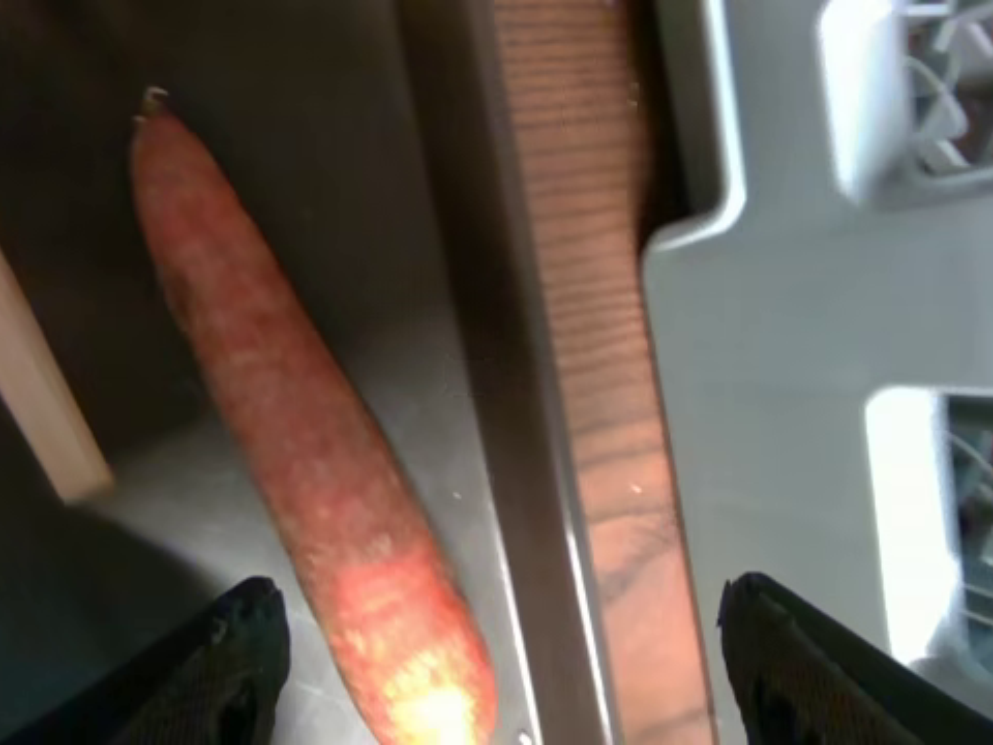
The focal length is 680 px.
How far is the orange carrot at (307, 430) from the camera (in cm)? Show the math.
Physical size ≈ 2.1 cm
Edge pixels: (247, 458), (361, 405)
Size in the image = √((361 - 247)² + (458 - 405)²) = 126 px
Distance = focal length × physical size / size in the image = 680 × 2.1 / 126 = 11.3 cm
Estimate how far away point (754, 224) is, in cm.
13.8
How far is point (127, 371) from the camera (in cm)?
12.1
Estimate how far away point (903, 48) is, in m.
0.12
